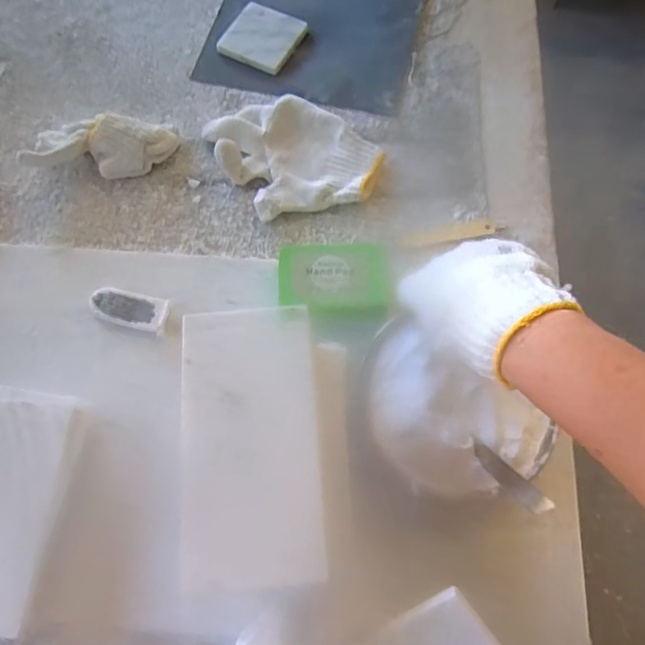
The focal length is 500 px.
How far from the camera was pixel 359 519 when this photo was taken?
0.35 metres

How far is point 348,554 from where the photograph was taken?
0.34 meters

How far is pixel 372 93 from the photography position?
534 mm

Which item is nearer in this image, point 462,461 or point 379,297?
point 462,461

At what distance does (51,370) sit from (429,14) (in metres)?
0.55

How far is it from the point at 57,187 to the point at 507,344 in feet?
1.51

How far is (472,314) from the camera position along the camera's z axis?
0.28 meters

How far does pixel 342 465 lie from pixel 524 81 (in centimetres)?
45.5

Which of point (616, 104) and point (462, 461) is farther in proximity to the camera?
point (616, 104)

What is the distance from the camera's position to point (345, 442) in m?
0.36

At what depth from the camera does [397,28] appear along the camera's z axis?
55.5cm

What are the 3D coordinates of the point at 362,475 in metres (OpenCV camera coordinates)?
(0.029, 0.110, 0.356)

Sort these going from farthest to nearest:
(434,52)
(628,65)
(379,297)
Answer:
1. (628,65)
2. (434,52)
3. (379,297)

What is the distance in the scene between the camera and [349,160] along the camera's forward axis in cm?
49.5

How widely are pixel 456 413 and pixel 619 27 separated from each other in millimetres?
1624

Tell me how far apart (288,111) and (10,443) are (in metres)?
0.39

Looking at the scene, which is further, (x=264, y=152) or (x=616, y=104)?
(x=616, y=104)

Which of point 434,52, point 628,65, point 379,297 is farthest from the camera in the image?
point 628,65

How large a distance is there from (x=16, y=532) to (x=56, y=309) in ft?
0.63

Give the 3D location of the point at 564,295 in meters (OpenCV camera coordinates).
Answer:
(0.134, -0.015, 0.274)

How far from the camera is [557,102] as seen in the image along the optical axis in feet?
5.05

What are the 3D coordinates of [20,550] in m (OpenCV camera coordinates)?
(-0.211, 0.159, 0.346)

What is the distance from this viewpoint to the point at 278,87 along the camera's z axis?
0.54 meters
